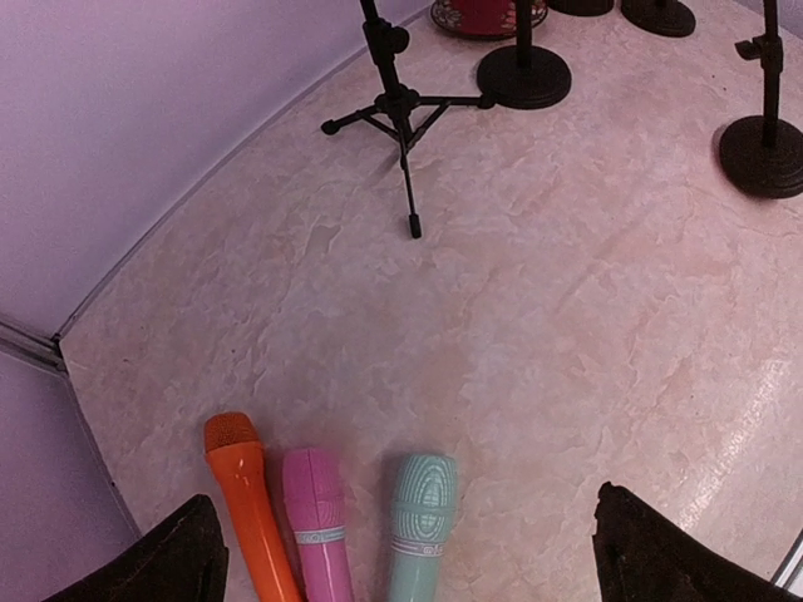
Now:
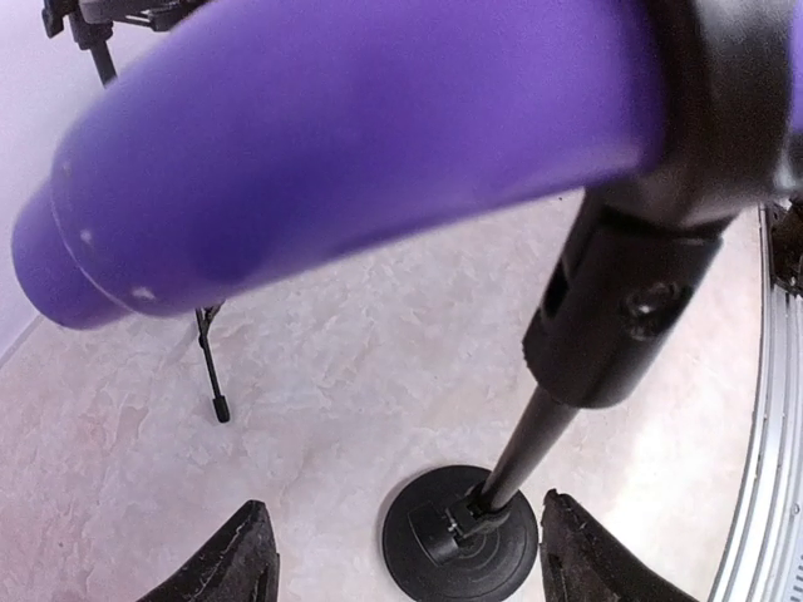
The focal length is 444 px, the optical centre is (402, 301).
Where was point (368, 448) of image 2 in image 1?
[549, 270]
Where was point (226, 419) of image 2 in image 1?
[418, 235]
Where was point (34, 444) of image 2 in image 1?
[217, 263]
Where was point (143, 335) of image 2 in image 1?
[337, 167]
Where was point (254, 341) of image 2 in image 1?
[446, 173]
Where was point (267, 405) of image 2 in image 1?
[458, 227]
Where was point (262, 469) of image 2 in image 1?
[449, 281]
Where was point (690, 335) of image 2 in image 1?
out of view
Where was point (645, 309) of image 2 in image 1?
moved
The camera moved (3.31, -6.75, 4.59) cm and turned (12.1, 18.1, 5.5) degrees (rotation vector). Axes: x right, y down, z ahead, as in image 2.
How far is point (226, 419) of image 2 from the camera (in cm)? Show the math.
In image 1: (418, 235)
Lens distortion: too large to triangulate
Estimated depth: about 33.6 cm
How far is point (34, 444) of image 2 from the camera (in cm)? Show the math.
In image 1: (217, 263)
Lens distortion: too large to triangulate
Estimated depth: about 30.5 cm
